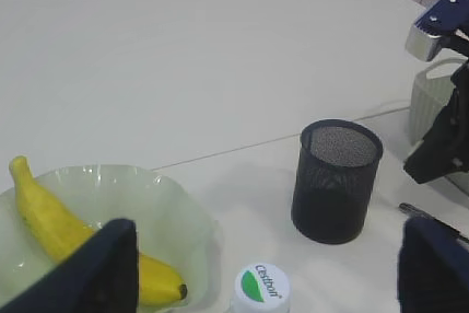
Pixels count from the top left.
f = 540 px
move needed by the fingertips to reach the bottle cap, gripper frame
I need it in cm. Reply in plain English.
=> 0.2 centimetres to the left, 11.9 centimetres down and 13.8 centimetres forward to get there.
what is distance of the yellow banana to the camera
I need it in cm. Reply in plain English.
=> Approximately 49.5 centimetres.
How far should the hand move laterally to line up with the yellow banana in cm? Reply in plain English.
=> From here, 19.1 centimetres to the left.
